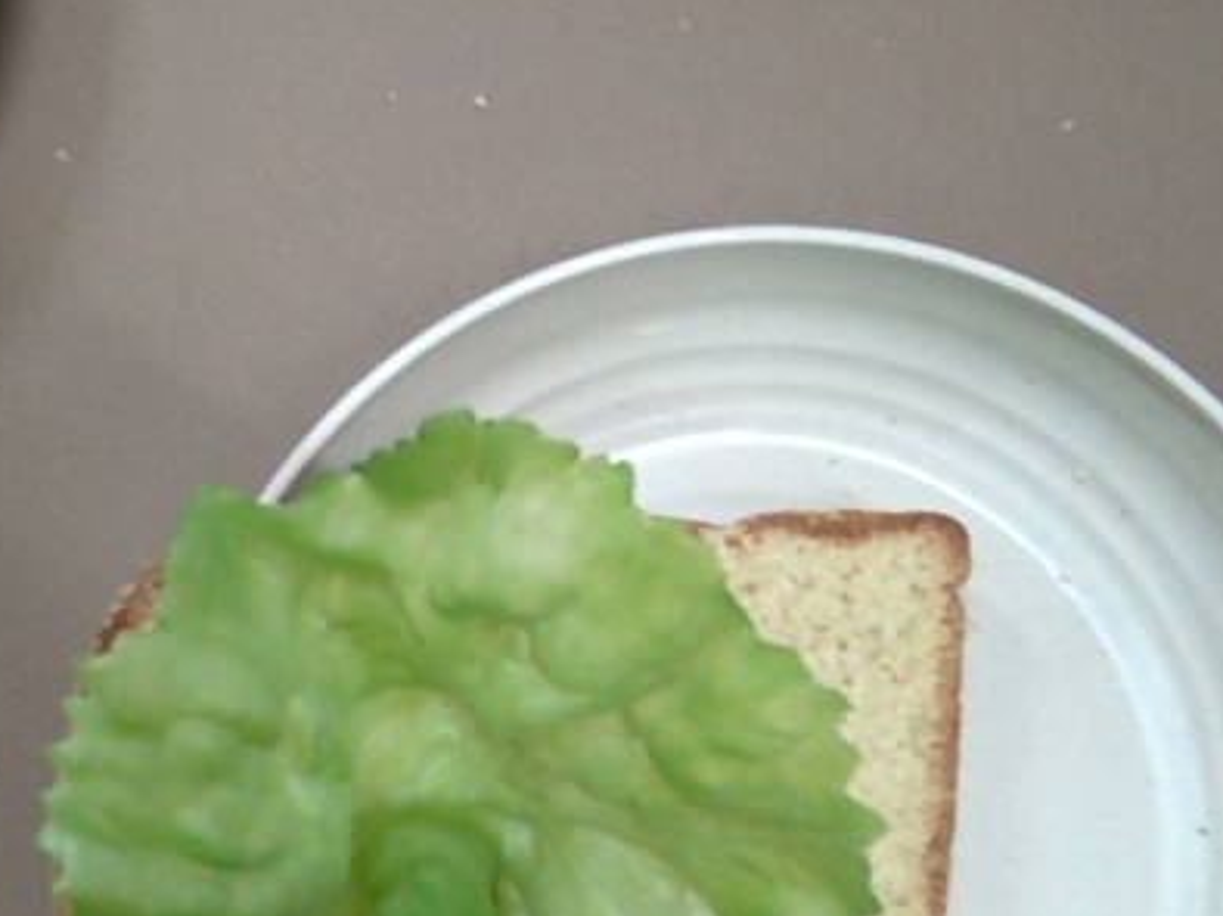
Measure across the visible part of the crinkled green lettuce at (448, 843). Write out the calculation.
Actual size ≈ 10.5 cm
Opposite edges: (56, 781), (874, 912)
Size in the image = √((874 − 56)² + (912 − 781)²) = 828 px
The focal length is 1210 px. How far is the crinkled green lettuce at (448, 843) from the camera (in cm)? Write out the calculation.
Distance from the camera = focal length × actual size / size in the image = 1210 × 10.5 / 828 = 15.3 cm
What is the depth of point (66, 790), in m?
0.148
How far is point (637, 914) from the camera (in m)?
0.149
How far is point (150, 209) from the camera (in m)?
0.247
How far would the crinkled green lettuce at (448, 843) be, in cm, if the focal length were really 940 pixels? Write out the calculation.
Distance from the camera = focal length × actual size / size in the image = 940 × 10.5 / 828 = 11.9 cm
